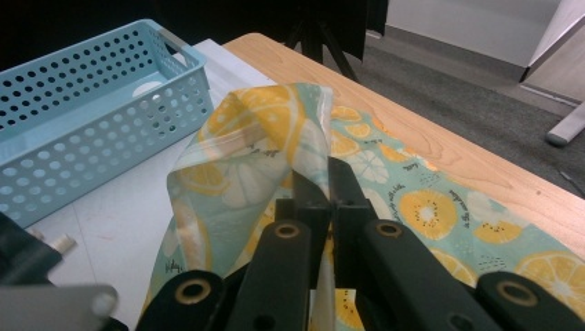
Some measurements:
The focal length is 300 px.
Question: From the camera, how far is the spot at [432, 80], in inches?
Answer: 56.3 in

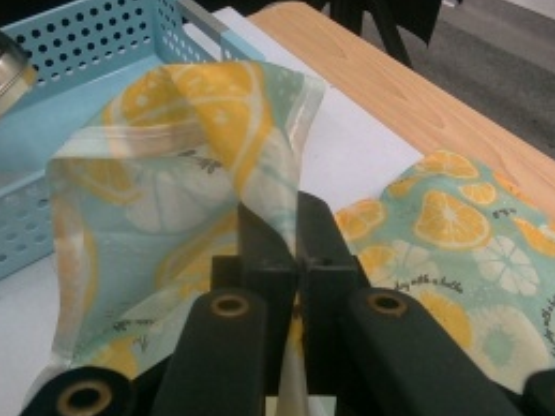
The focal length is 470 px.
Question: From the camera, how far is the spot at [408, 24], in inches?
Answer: 54.1 in

